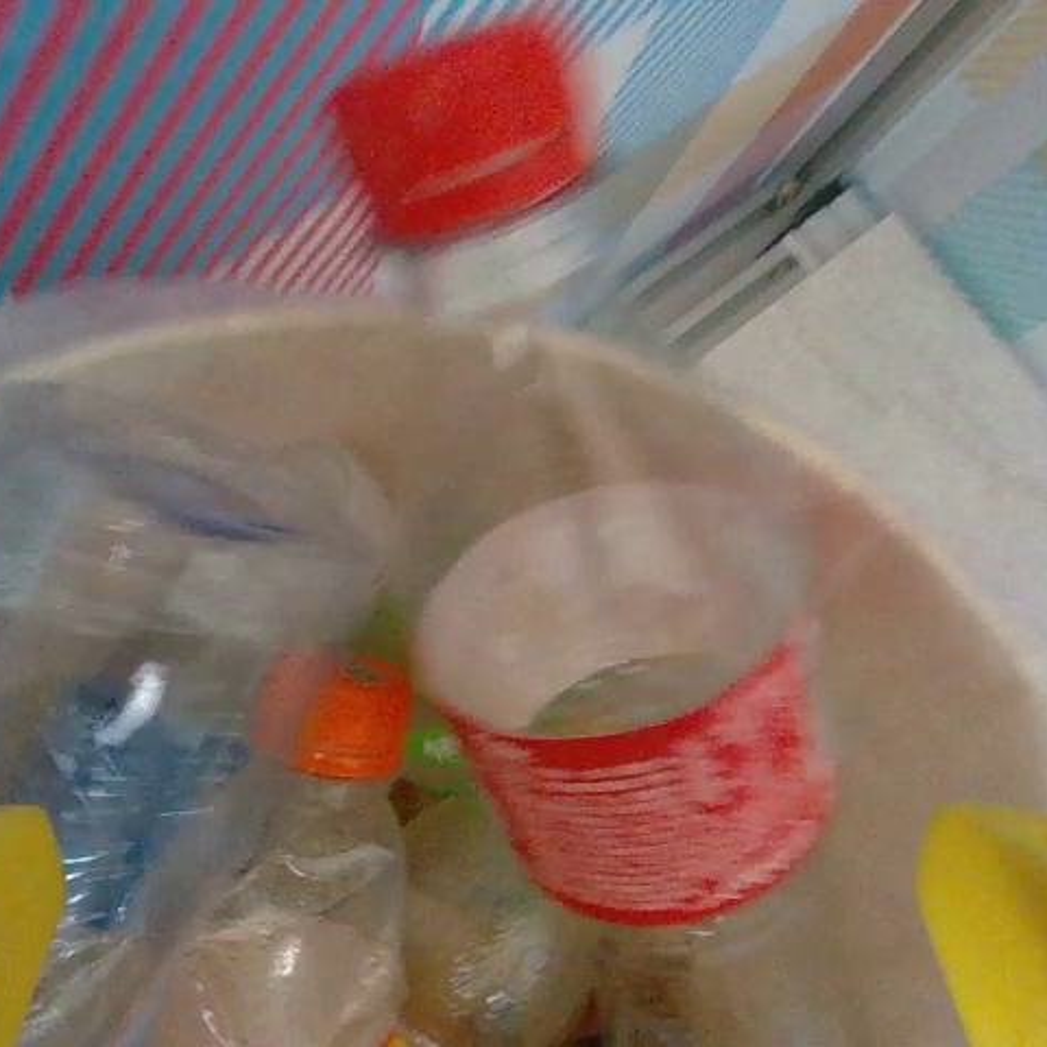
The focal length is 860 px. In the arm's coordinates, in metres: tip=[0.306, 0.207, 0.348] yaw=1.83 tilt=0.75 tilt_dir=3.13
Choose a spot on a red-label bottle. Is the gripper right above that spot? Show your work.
Red-label bottle: at (635, 742)
Going straight down, the gripper lands at: (317, 778)
Gap right in the image ≈ 0.027 m
Gap up in the image ≈ 0.012 m
Image right, in the arm's axes = (cos(yaw), sin(yaw)) = (cos(1.83), sin(1.83)) = (-0.256, 0.967)
Image up, in the arm's axes = (-sin(yaw), cos(yaw)) = (-0.967, -0.256)
Move = gap right × image right + gap up × image up = 0.027 × (-0.256, 0.967) + 0.012 × (-0.967, -0.256) = (-0.019, 0.023) m
Target = tip + move = (0.306, 0.207) + (-0.019, 0.023) = (0.287, 0.230) m
Length of the move = √((-0.019)² + 0.023²) = 0.030 m
Lined up (within 0.02 m)? 0.030 ≥ 0.02, so no
